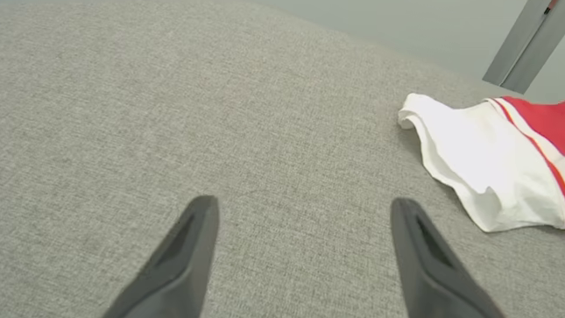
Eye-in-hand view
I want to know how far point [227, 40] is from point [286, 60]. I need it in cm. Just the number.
5.0
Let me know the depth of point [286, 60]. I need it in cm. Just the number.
33.5
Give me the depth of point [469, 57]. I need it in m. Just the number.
0.702
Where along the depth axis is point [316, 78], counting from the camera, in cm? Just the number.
32.2
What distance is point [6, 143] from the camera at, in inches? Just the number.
8.4
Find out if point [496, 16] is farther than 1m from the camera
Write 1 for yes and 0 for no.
0
